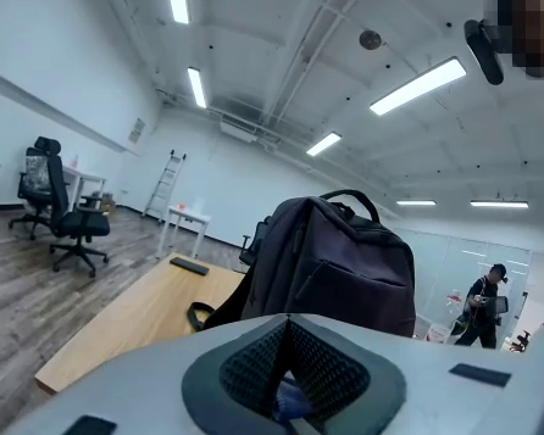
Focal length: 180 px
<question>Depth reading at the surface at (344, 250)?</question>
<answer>It's 28 centimeters away.</answer>
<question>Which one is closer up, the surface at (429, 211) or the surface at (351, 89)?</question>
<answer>The surface at (351, 89) is the nearer one.</answer>
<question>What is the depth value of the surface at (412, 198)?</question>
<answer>About 535 centimeters from the camera.</answer>
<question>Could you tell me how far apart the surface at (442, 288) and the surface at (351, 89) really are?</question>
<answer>They're about 511 centimeters apart.</answer>
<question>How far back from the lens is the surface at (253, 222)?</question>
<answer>Its depth is about 501 centimeters.</answer>
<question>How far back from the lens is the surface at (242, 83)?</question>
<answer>Close to 333 centimeters.</answer>
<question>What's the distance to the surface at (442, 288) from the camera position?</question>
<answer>Approximately 345 centimeters.</answer>
